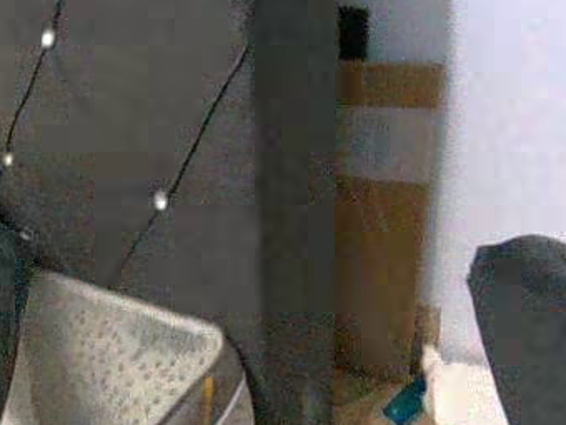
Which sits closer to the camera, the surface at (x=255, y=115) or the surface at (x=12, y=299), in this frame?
surface at (x=12, y=299)
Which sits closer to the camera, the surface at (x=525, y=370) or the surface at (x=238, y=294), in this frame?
surface at (x=525, y=370)
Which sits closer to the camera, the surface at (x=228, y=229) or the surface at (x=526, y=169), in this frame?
surface at (x=228, y=229)
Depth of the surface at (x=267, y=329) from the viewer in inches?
27.9
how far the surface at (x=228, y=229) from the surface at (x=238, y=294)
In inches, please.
2.8
